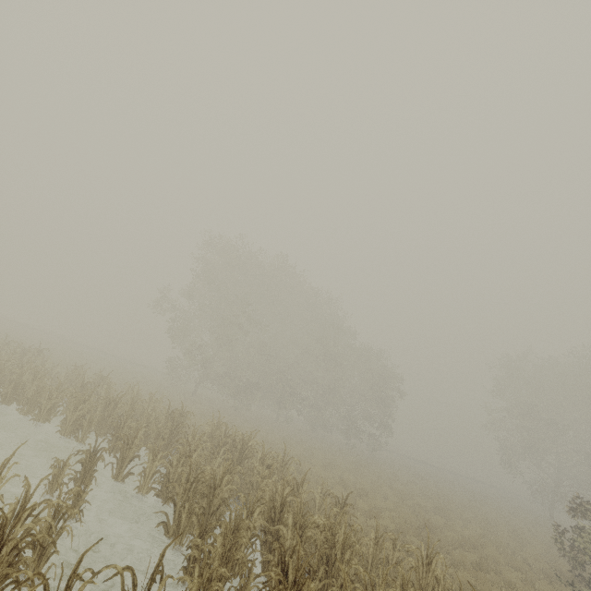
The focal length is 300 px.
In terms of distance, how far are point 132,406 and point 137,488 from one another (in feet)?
16.9

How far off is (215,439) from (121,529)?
5.24 m

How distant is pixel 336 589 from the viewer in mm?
5129

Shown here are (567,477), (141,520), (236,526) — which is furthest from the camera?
(567,477)

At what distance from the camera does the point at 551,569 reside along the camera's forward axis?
11.6 m

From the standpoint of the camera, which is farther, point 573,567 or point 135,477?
point 573,567

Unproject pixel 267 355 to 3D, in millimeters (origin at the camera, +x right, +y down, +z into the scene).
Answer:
(-3002, 6448, 31500)

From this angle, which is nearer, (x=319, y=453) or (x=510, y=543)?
(x=510, y=543)

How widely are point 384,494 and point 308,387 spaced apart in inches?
726

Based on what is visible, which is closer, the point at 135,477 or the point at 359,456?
the point at 135,477

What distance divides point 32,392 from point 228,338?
15.7 m

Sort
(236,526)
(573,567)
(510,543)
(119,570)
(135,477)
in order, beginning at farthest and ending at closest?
1. (510,543)
2. (573,567)
3. (135,477)
4. (236,526)
5. (119,570)

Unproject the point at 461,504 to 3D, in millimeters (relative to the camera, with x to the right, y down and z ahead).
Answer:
(12297, 15517, 21922)

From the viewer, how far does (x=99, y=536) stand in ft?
21.8

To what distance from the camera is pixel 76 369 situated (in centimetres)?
1586

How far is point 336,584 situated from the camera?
5379 mm

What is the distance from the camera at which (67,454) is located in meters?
9.98

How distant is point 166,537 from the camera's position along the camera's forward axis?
22.3ft

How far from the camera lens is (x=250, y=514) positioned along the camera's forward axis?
6.60m
